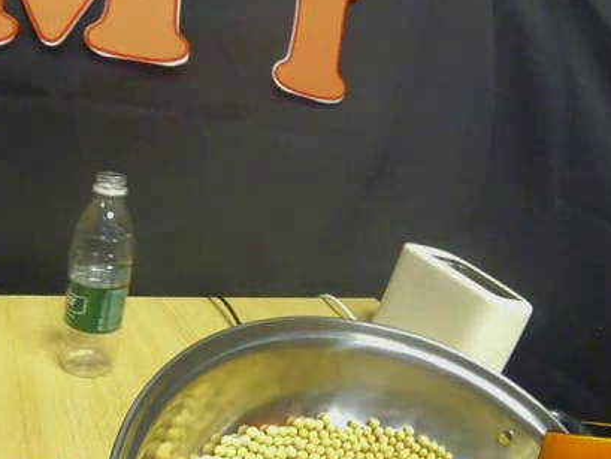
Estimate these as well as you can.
Comparing how far the surface at <53, 376> and the surface at <372, 27> are from the camera, the nearer is the surface at <53, 376>.
As far as I can tell, the surface at <289, 72> is 827 mm from the camera.
As far as I can tell, the surface at <99, 265> is 432 mm from the camera.
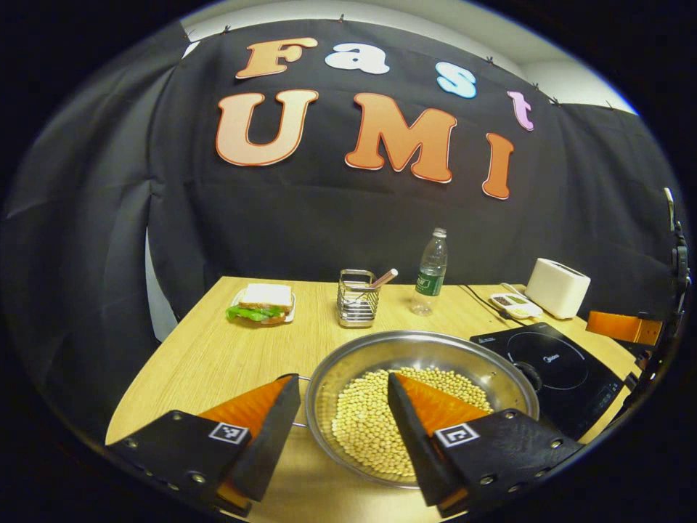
Comparing how far the wooden table @ <210, 363> and the plate @ <291, 313> are from the camera, the nearer is the wooden table.
As far as I can tell, the steel pot @ <419, 351> is 328 mm from the camera.
As far as I can tell, the surface at <251, 195> is 670 mm from the camera.
